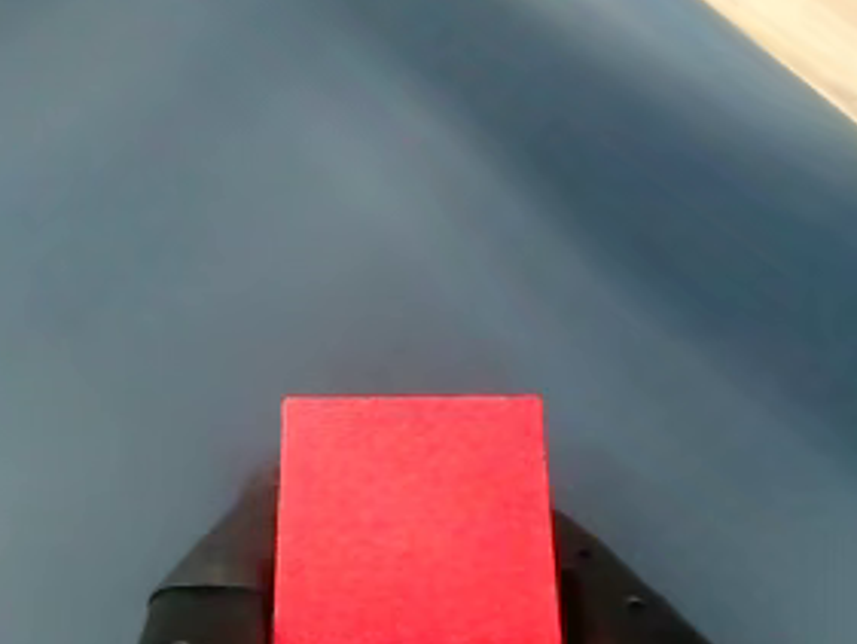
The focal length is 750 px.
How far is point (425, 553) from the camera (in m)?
0.113
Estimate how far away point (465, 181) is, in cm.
17.1
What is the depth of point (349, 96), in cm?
18.0
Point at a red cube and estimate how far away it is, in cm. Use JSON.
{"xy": [410, 538], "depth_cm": 11.3}
